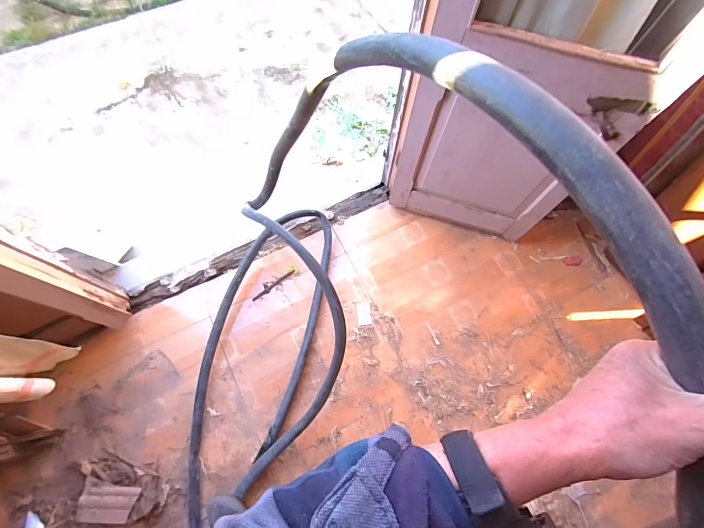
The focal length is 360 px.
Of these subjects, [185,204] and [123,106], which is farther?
[123,106]

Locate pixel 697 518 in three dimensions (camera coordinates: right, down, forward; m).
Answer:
(0.235, 0.173, 0.244)

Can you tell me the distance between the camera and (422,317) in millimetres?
1409

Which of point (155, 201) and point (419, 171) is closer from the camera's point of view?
point (419, 171)

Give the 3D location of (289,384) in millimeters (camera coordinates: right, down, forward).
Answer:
(-225, 433, 1286)

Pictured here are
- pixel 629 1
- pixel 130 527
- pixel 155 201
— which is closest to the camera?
pixel 629 1

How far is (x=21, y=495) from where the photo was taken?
45.87 inches

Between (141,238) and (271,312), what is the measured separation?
844 mm

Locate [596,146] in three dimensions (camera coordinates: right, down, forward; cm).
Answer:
(16.4, -7.8, 24.0)

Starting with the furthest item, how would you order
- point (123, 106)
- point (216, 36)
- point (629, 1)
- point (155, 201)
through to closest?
1. point (216, 36)
2. point (123, 106)
3. point (155, 201)
4. point (629, 1)

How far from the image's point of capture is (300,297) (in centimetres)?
141.4

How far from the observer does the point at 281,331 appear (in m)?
1.377

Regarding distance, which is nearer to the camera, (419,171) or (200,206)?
(419,171)

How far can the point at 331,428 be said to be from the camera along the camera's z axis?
1.264m

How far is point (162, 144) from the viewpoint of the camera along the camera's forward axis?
196.8 cm

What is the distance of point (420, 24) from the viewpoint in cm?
88.8

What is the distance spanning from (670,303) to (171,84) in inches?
100.27

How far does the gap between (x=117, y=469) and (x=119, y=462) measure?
1.8cm

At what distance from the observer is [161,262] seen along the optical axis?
173.0cm

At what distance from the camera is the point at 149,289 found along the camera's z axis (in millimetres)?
1410

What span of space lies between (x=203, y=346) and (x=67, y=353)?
398mm

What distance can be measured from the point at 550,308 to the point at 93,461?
1727 millimetres

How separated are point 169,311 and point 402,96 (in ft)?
3.839
